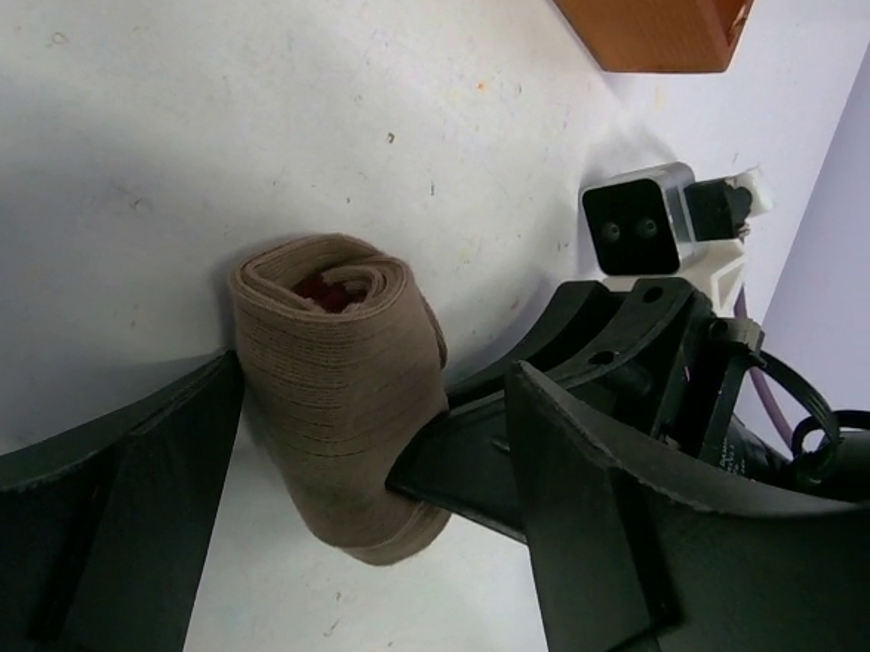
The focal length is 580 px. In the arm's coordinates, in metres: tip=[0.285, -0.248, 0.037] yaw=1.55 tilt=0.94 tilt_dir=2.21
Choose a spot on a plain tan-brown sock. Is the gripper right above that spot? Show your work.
Plain tan-brown sock: at (344, 383)
Spot straight below the gripper: (370, 370)
Offset right in the image ≈ -0.010 m
Offset up in the image ≈ 0.001 m
Image right, in the arm's axes = (cos(yaw), sin(yaw)) = (cos(1.55), sin(1.55)) = (0.021, 1.000)
Image up, in the arm's axes = (-sin(yaw), cos(yaw)) = (-1.000, 0.021)
Move = offset right * image right + offset up * image up = -0.010 * (0.021, 1.000) + 0.001 * (-1.000, 0.021) = (-0.001, -0.010) m
Goal = tip + move = (0.285, -0.248) + (-0.001, -0.010) = (0.284, -0.258) m
Distance to move = sqrt((-0.001)^2 + (-0.010)^2) = 0.010 m
Lined up (within 0.02 m)? 0.010 < 0.02, so yes
